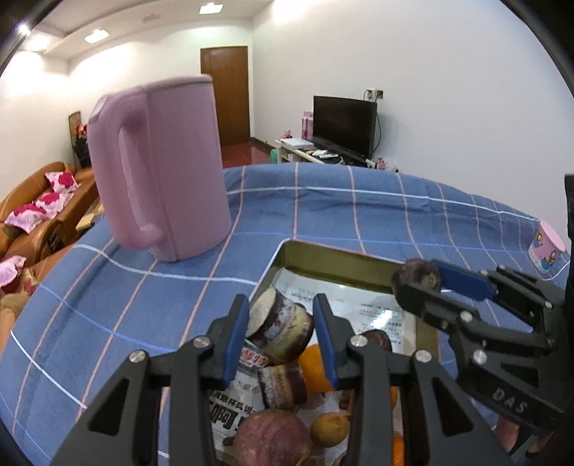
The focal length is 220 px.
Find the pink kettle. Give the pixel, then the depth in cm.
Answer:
(158, 169), 18.8 cm

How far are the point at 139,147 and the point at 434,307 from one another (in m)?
0.267

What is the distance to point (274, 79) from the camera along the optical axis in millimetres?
2584

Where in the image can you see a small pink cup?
(547, 247)

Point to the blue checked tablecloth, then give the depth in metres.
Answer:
(108, 287), 0.203 metres

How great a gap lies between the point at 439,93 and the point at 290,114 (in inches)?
81.46

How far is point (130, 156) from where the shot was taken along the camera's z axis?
0.170 meters

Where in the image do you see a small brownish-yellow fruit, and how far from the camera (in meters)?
[330,428], 0.099 meters

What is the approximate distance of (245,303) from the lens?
0.111 m

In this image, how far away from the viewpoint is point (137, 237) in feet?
0.590

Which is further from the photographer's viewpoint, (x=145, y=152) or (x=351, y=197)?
(x=351, y=197)

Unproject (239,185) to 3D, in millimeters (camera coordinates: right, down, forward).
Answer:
(-69, -100, 351)

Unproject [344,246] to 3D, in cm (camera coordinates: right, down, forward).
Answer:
(8.2, 0.2, 27.7)

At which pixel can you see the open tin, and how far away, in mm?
(323, 256), 209 mm

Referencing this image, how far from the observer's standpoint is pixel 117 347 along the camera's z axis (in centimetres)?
15.2

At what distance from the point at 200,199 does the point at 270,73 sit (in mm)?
3536

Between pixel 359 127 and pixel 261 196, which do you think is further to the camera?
pixel 359 127

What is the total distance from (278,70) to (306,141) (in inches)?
60.01

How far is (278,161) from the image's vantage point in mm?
2358

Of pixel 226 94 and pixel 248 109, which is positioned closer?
pixel 226 94

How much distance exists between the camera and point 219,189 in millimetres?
268

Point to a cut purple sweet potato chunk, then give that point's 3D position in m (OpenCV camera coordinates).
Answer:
[280, 330], at (0.000, 0.042, 0.103)

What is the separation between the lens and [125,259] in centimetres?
24.5
